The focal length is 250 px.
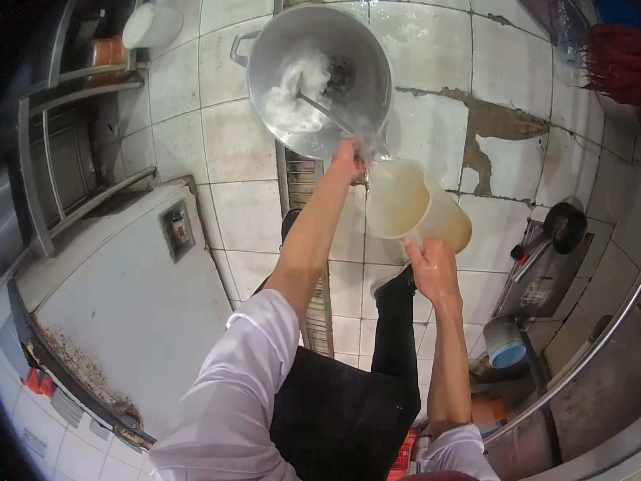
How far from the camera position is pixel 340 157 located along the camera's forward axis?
1.709ft

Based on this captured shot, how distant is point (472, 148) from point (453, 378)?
641mm

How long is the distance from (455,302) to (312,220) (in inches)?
10.32

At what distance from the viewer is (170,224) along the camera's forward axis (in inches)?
29.43

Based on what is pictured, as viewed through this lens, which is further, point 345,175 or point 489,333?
point 489,333

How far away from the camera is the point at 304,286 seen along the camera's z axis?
1.171ft

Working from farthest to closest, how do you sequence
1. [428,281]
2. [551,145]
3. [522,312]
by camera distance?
[522,312], [551,145], [428,281]

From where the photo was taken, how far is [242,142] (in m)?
0.782

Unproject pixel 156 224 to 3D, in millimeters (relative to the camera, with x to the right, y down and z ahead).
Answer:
(-540, -56, 675)

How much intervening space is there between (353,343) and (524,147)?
3.704 ft

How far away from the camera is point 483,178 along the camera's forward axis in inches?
25.13

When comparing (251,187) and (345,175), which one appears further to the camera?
(251,187)

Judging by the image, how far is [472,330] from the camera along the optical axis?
3.156ft

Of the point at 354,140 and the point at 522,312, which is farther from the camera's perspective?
the point at 522,312

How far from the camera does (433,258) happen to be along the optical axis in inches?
13.05

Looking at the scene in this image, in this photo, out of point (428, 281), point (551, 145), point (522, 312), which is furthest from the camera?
point (522, 312)

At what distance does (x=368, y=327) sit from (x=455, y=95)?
0.998 metres

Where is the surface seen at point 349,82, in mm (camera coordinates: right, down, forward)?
(67, -442, 582)

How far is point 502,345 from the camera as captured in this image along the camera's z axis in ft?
2.532

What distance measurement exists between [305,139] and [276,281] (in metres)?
0.505

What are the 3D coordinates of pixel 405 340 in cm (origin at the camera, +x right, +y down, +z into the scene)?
(22.7, 27.5, 60.7)

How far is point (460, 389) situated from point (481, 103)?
73.3cm

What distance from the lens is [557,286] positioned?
69.8cm
